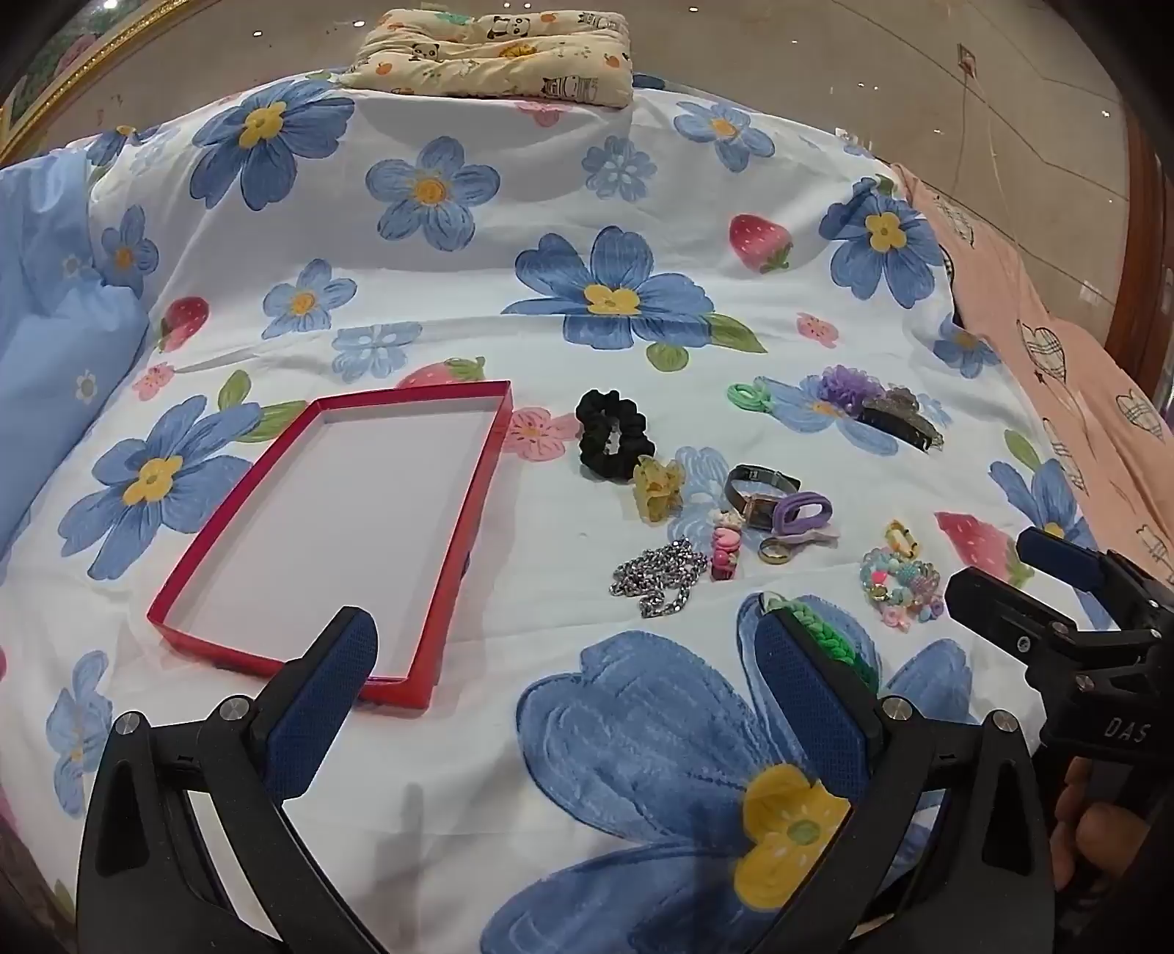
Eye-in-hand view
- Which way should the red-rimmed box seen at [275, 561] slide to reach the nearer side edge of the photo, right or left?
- Left
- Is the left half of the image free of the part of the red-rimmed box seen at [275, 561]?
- No
